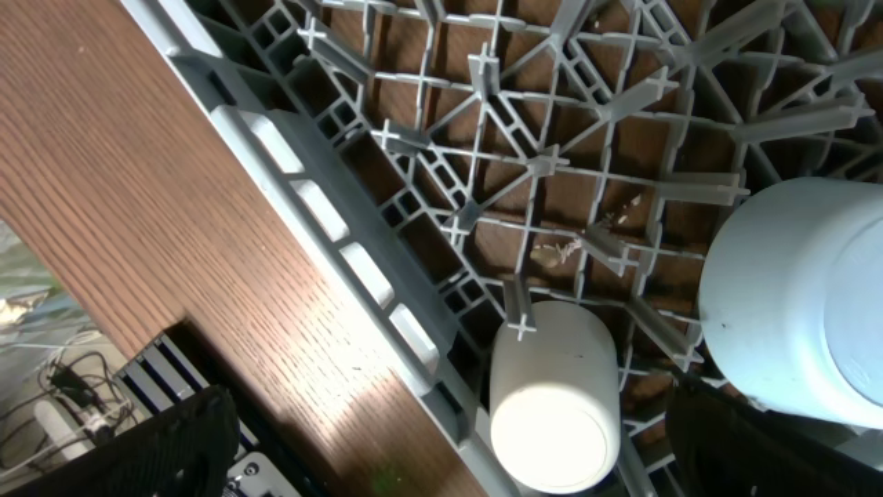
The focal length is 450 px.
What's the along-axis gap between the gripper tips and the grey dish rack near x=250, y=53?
8.9 inches
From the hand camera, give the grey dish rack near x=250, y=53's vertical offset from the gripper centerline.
2.4 inches up
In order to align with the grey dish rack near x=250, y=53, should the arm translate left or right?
Left
